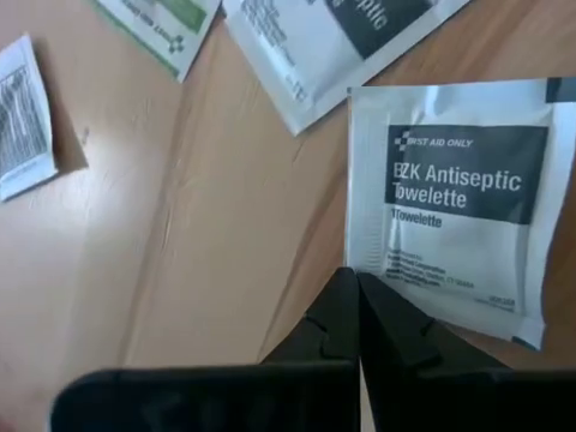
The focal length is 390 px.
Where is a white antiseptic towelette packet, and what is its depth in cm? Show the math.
Location: (461, 205)
Edges: (459, 326), (466, 83)
Apparent span = sqrt((466 - 459)^2 + (326 - 83)^2) = 243 px
Physical span ≈ 5.8 cm
Distance = focal length * physical span / apparent span = 390 * 5.8 / 243 = 9.3 cm
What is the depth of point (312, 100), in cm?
10.2
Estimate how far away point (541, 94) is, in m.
0.080
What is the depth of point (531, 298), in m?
0.088
